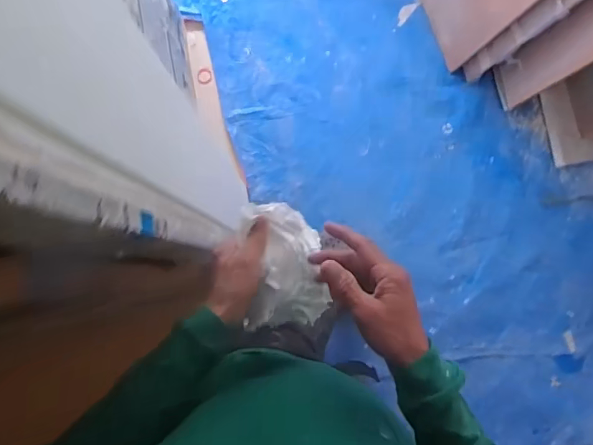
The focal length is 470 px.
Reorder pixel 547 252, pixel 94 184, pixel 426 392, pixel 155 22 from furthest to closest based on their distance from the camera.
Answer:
pixel 547 252
pixel 155 22
pixel 426 392
pixel 94 184

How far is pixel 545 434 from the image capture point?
1486 millimetres

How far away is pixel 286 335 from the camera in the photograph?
0.792 metres

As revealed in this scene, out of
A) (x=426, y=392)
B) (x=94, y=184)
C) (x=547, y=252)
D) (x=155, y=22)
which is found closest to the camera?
(x=94, y=184)

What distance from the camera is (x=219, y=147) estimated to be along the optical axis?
150.2cm

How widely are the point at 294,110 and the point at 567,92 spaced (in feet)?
2.945

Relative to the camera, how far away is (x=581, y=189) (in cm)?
156.5

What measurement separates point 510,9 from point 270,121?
797mm

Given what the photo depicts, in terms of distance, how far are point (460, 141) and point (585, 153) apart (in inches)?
15.78

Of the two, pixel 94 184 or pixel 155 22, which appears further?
pixel 155 22

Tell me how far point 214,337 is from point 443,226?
1184 mm

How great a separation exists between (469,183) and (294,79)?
27.10 inches

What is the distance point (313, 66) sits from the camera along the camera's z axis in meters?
1.641

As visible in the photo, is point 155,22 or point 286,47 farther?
point 286,47

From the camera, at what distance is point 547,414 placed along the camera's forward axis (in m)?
1.496

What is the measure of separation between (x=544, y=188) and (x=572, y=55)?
422mm

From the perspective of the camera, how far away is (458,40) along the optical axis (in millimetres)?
1538

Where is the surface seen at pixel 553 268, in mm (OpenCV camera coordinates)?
(834, 149, 1541)

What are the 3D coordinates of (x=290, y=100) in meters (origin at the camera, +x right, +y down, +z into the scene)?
(-0.020, -0.420, 1.637)

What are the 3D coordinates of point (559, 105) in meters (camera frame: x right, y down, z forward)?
(0.859, -0.382, 1.553)

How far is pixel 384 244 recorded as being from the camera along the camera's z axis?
1.569 meters

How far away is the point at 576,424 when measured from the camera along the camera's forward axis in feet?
4.870
